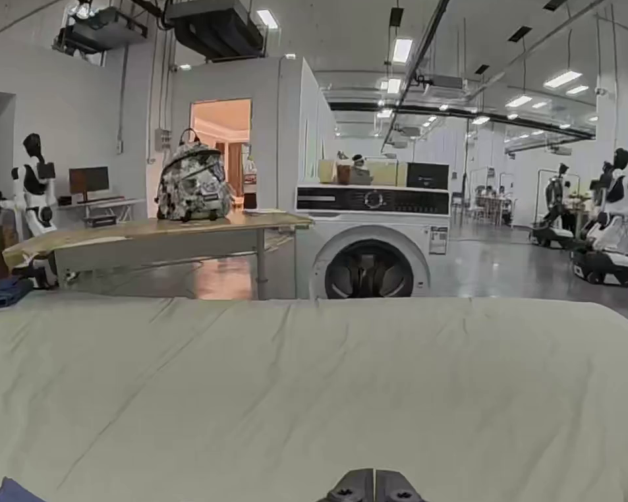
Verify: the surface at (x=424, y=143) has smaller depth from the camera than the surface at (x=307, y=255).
no
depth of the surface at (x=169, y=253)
1.14 m.
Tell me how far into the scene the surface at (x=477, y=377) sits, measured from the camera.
Close to 0.50 m.
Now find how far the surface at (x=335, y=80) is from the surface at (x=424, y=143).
Straight line: 2.53 m.
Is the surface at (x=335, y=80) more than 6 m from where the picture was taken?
yes
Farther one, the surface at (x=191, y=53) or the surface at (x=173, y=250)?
The surface at (x=191, y=53), by depth.
